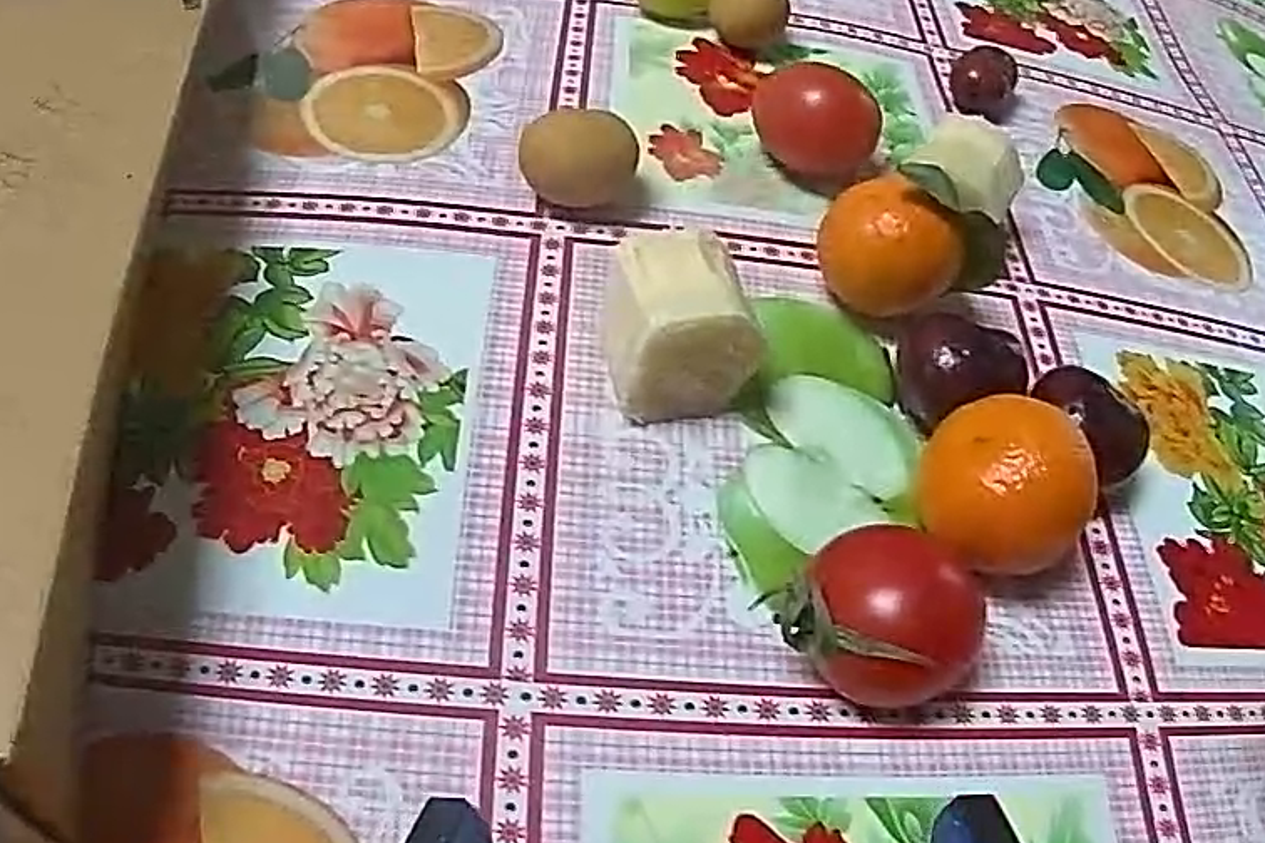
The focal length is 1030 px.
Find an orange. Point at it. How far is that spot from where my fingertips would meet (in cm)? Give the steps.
Where the fingertips would meet: pixel (707, 822), depth ≈ 13.1 cm
Orange: pixel (1006, 472), depth ≈ 18.6 cm
Forward = object depth - fingertip depth = 18.6 - 13.1 = 5.5 cm
Right of the fingertips ≈ 5.6 cm
Down from the fingertips ≈ -5.0 cm
Distance = √(forward² + right² + down²) = √(5.5² + 5.6² + (-5.0)²) = 9.3 cm
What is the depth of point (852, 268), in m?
0.224
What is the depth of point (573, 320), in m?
0.224
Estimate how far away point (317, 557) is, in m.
0.180
